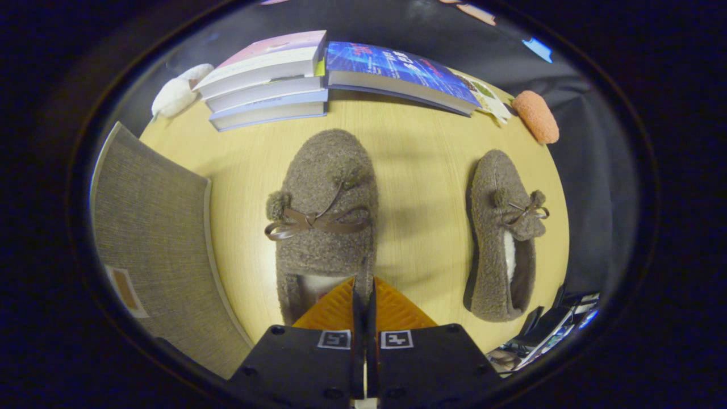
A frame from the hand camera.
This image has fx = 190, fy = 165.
(1) Work out whether the pale wooden counter at column 423, row 170 or the fuzzy brown shoe at column 326, row 221 is the more distant one.
Solution: pale wooden counter
(2) Work out whether the surface at column 325, row 349 or the surface at column 435, row 225 is the more distant one.
Solution: surface at column 435, row 225
(3) Work out whether the surface at column 254, row 317 or the surface at column 413, row 79 is the more distant one.
Solution: surface at column 413, row 79
(4) Work out whether the surface at column 525, row 223 or the surface at column 445, row 303 is the more distant one.
Solution: surface at column 445, row 303
(5) distance camera the surface at column 513, row 271
(Unit: centimeters)
Solution: 15.7
(6) Judging from the image, how far is the fuzzy brown shoe at column 326, row 221 from the surface at column 445, row 303? (Unit: centimeters)
Solution: 17.3
(7) Calculate the distance from the pale wooden counter at column 423, row 170 to the surface at column 525, row 223. (Unit: centimeters)
Solution: 13.7
(8) What is the Euclidean distance between the surface at column 413, row 79 and the surface at column 325, row 349? (Unit: centimeters)
Solution: 31.4
